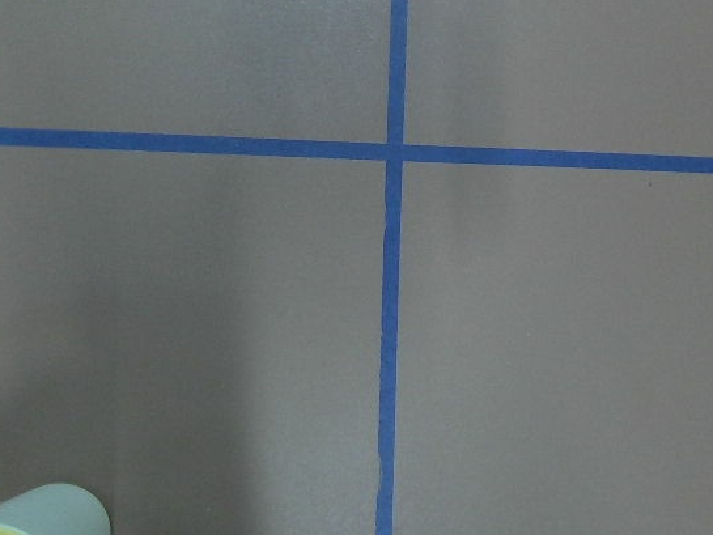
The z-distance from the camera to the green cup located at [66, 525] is 301 millimetres.
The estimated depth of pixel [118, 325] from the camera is 354 millimetres.
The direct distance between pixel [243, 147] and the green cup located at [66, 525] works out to 221 millimetres.
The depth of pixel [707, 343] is 373 millimetres.
